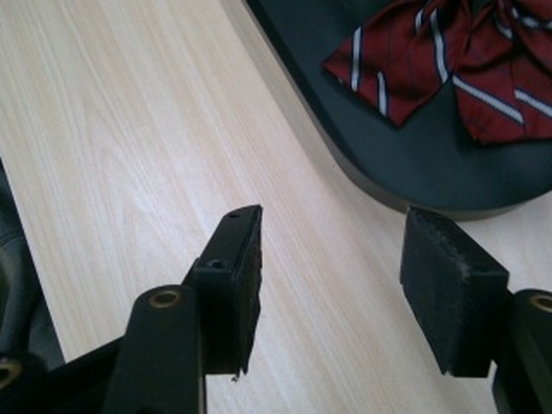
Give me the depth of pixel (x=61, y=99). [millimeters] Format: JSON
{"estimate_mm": 270}
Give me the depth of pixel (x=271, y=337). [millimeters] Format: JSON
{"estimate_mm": 204}
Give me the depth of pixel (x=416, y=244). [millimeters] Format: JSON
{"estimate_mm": 90}
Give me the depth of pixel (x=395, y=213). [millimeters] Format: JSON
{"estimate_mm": 207}
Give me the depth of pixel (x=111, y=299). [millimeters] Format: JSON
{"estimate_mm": 227}
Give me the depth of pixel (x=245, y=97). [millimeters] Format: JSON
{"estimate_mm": 243}
